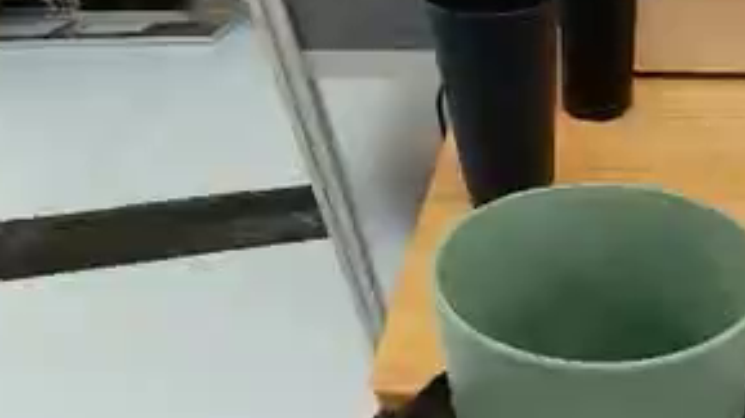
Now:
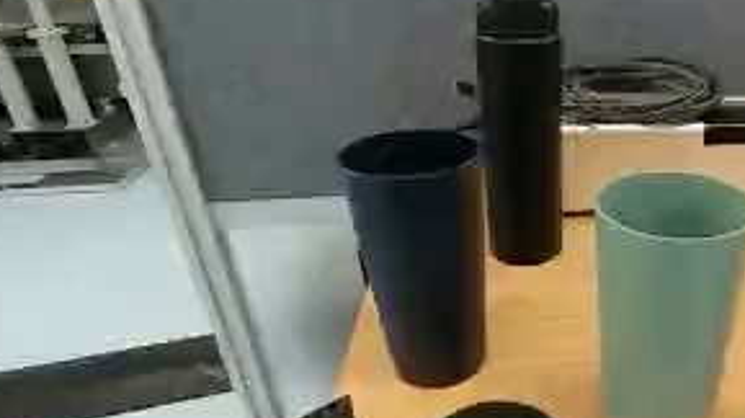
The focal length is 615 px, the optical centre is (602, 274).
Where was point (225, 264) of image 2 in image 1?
[315, 105]
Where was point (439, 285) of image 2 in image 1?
[514, 123]
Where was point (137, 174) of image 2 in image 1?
[229, 27]
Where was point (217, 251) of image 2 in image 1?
[308, 93]
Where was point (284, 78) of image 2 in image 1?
out of view
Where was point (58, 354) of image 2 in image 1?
[171, 195]
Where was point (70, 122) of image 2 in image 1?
out of view
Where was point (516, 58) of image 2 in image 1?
out of view
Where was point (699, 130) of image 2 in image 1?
out of view
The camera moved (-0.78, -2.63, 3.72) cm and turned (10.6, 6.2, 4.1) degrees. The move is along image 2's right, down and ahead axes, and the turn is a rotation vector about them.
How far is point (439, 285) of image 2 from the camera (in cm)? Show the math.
In image 1: (514, 123)
Lens distortion: small
Corrected for the turn = (514, 123) rotated by (-10.6, -6.2, -4.1) degrees = (441, 247)
Parallax in y = 247 - 285 = -38 px
Pixels from centre = 247 - 274 = -27 px
Depth = (focal length * move down - pixels from centre * move ahead) / parallax = (615 * (-2.63) - (-27) * 3.72) / (-38) = (-1617.45 - (-100.44)) / (-38) = -1517.01 / (-38) = 39.9 cm
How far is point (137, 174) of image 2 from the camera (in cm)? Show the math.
In image 1: (229, 27)
Lens distortion: small
Corrected for the turn = (229, 27) rotated by (-10.6, -6.2, -4.1) degrees = (141, 168)
Parallax in y = 168 - 174 = -6 px, too small to triangulate
Depth ~ 255.2 cm
